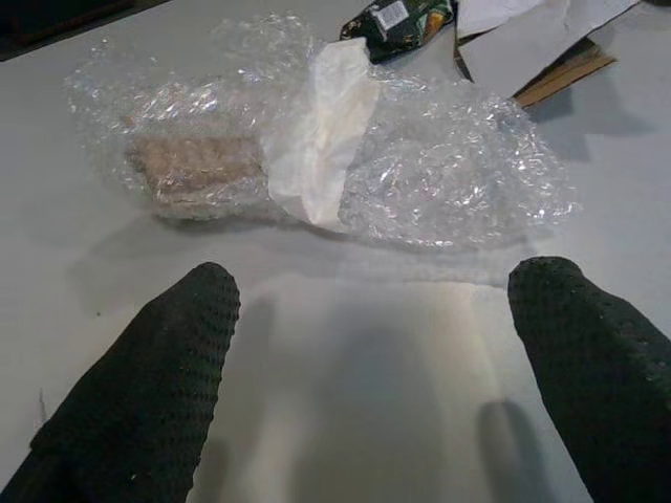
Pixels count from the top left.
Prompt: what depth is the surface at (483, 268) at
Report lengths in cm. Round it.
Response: 14

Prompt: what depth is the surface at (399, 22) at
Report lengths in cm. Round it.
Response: 25

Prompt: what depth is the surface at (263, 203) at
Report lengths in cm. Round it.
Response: 16

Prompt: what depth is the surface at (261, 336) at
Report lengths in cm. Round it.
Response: 14

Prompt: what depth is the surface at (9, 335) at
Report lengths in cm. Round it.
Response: 16

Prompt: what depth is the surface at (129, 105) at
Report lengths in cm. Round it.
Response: 16

